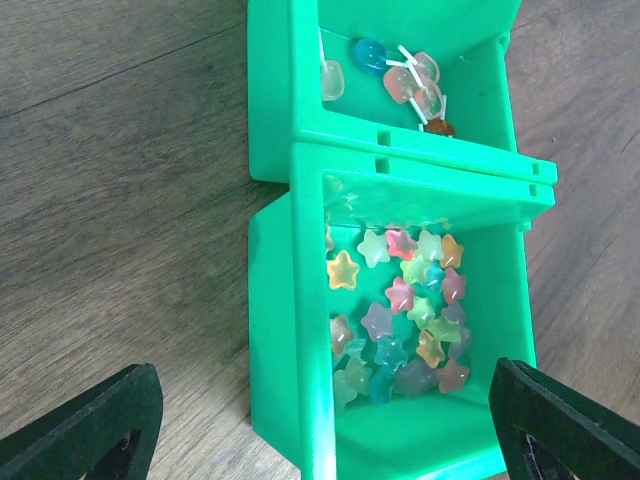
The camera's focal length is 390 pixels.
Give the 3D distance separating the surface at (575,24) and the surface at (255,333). Roughly 449 mm.
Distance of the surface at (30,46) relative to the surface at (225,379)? Roughly 166 mm.
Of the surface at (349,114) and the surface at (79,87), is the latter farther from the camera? No.
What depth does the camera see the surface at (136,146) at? Roughly 177 mm.
